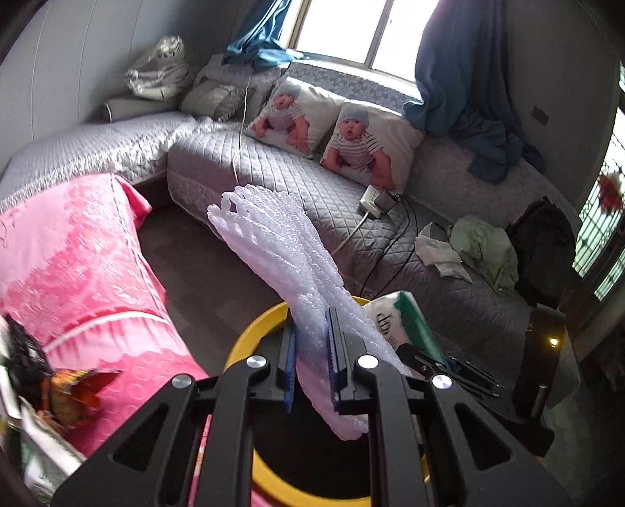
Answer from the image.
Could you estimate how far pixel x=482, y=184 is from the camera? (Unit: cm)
88.5 cm

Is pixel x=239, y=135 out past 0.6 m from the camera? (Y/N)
Y

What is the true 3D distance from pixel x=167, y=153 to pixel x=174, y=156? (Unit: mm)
71 mm

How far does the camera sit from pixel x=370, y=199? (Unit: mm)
775 mm

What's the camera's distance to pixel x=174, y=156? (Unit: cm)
88.1 cm

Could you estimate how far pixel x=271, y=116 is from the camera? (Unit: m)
1.043 m

